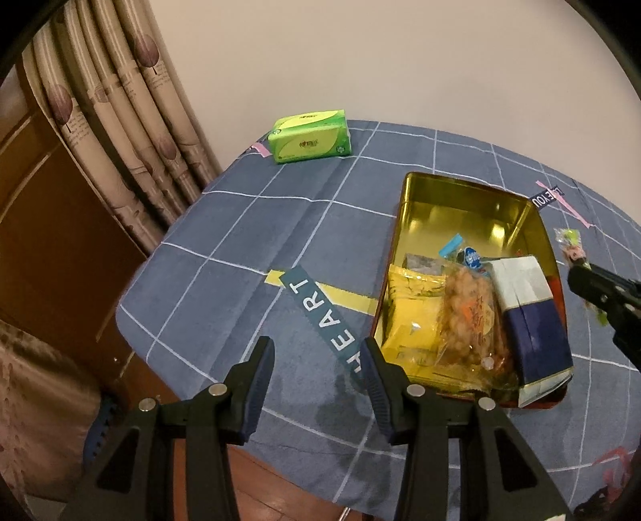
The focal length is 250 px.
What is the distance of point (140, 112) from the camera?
47.0 cm

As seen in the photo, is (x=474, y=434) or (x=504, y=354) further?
(x=504, y=354)

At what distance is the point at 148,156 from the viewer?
1.844 ft

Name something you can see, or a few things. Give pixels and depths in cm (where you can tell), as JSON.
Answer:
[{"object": "wooden cabinet", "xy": [48, 240]}, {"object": "patterned curtain", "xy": [120, 112]}, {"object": "gold tin", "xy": [461, 216], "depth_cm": 26.5}, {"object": "green tissue pack", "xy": [311, 136], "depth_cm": 35.4}, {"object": "yellow packet", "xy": [413, 316], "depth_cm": 16.3}]

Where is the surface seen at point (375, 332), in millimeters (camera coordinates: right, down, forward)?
(41, 39, 166)

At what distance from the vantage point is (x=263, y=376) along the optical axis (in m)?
0.093

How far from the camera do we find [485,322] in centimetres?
13.9

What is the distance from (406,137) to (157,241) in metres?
0.774

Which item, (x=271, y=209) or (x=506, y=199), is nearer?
(x=506, y=199)

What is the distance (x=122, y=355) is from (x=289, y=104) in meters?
1.119

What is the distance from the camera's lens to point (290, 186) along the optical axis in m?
0.354

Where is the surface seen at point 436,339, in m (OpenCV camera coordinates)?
(0.083, 0.043, 0.153)

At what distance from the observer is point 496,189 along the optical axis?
222 millimetres

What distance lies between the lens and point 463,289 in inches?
6.02

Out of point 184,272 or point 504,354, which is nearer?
point 504,354

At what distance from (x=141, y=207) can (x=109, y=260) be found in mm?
225

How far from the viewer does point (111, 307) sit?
0.704 m

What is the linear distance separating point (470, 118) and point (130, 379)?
140.0 centimetres
